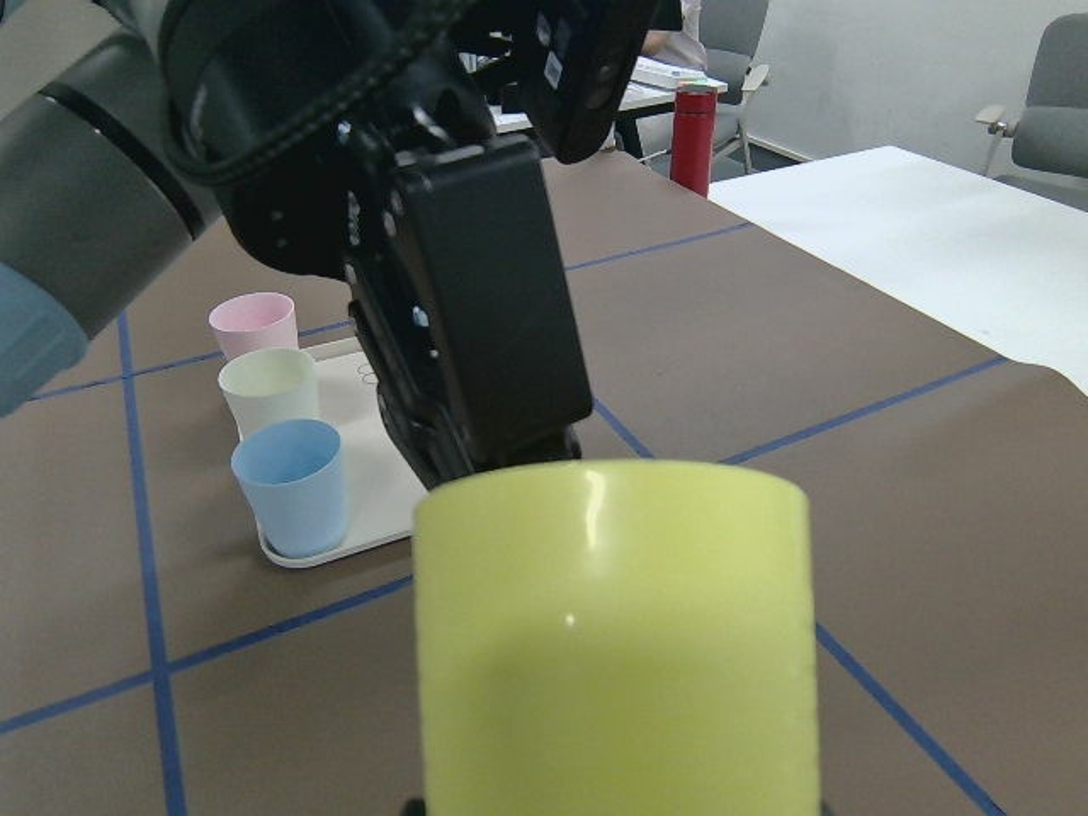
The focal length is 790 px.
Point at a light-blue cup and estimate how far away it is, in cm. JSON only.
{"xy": [289, 466], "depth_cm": 60.1}
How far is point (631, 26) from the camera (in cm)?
21.7
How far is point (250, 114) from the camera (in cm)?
19.5
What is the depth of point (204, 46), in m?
0.20
